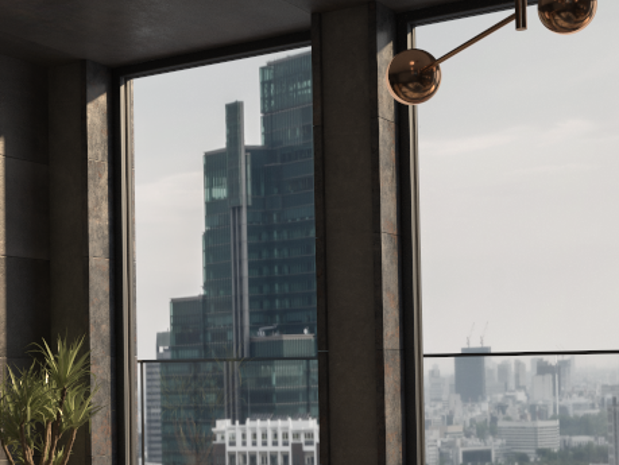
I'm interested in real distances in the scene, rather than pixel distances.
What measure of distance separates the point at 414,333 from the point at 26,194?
251 cm

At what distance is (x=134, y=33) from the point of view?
22.0 ft

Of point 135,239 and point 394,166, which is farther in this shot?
point 135,239

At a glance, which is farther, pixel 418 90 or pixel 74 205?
pixel 74 205

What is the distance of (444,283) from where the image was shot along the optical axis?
6.33 meters

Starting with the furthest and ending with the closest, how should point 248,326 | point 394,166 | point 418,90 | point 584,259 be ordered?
point 248,326 → point 394,166 → point 584,259 → point 418,90

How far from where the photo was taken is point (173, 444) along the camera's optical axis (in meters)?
7.04

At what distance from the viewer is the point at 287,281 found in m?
6.77

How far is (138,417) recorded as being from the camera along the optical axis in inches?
283

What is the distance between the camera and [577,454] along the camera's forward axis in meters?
5.92

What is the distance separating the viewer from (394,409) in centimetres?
619

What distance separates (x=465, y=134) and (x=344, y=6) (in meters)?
0.92

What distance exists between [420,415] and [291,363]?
0.81m

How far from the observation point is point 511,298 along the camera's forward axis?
615 cm

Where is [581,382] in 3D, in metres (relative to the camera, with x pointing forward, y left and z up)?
(5.95, -1.32, -0.74)

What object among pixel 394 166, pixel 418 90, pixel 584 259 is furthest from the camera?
pixel 394 166

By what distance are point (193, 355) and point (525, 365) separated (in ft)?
6.56

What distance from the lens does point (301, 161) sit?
22.3 feet

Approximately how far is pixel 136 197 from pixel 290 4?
168cm

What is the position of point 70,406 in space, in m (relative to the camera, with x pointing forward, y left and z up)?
(6.48, 1.32, -0.97)

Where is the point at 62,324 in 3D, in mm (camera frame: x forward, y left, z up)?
(7174, 1510, -559)

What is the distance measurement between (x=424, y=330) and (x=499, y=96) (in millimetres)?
1264
